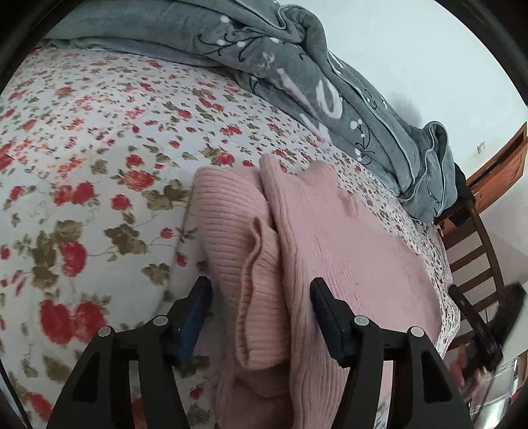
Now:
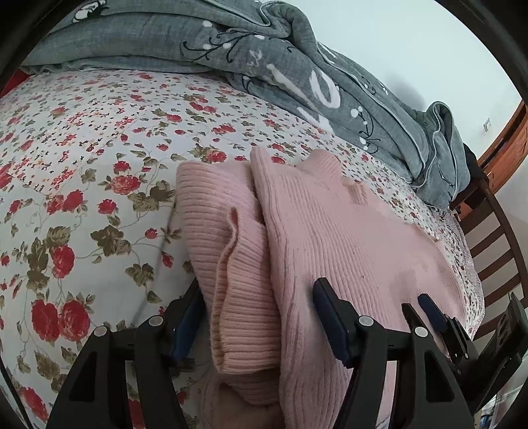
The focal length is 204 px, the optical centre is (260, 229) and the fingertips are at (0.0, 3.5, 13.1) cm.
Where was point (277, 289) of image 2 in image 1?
[288, 293]
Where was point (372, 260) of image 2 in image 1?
[364, 269]
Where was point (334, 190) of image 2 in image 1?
[331, 202]
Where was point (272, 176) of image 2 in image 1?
[282, 185]
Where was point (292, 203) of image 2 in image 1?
[300, 213]
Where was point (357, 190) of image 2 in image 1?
[351, 203]
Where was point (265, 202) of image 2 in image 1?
[277, 211]
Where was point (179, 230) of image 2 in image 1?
[193, 231]
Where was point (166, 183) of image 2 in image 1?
[179, 182]
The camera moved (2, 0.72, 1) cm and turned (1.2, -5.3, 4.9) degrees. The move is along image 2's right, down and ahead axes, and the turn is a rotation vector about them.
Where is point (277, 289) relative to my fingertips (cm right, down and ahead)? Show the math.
Match in image 1: (288, 293)
Lens distortion: small
Without the rotation = (288, 293) rotated by (-1.2, 5.3, -4.9) degrees = (314, 295)
Parallax in x = 314 - 277 = 37 px
Pixels from centre = 314 - 260 = 54 px
Depth = (focal length × move right - pixels from centre × move ahead) / parallax = (204 × 2 - 54 × 1) / 37 = (408 - 54) / 37 = 354 / 37 = 9.6 cm
Right of the camera = (x - centre x) × depth / focal length = (277 - 260) × 9.6 / 204 = 0.8 cm
Down from the camera = (y - centre y) × depth / focal length = (289 - 229) × 9.6 / 204 = 2.8 cm
Offset = (right, down, depth) - fingertips = (0.8, 2.8, 9.6) - (0.0, 3.5, 13.1) = (0.8, -0.7, -3.5) cm
Between the fingers? maybe
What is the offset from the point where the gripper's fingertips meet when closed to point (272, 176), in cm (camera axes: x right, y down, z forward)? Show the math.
Match in image 1: (282, 185)
Lens distortion: small
Without the rotation = (282, 185) rotated by (-1.2, 5.3, -4.9) degrees = (297, 186)
Parallax in x = 297 - 272 = 25 px
Pixels from centre = 297 - 260 = 37 px
Depth = (focal length × move right - pixels from centre × move ahead) / parallax = (204 × 2 - 37 × 1) / 25 = (408 - 37) / 25 = 371 / 25 = 14.8 cm
Right of the camera ≈ 0.9 cm
Down from the camera ≈ -4.0 cm
Offset = (right, down, depth) - fingertips = (0.9, -4.0, 14.8) - (0.0, 3.5, 13.1) = (0.9, -7.5, 1.7) cm
Between the fingers? no
